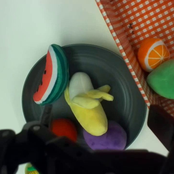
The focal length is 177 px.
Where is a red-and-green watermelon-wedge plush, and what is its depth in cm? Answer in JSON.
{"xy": [55, 75], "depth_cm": 31.3}
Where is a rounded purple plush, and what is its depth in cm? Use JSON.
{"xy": [115, 137], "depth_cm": 33.2}
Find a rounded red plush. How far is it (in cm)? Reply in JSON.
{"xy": [63, 129], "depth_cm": 35.6}
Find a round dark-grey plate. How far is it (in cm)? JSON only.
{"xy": [122, 96], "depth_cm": 36.2}
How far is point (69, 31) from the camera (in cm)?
36.9
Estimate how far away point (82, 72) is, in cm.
34.2
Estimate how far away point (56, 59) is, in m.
0.311
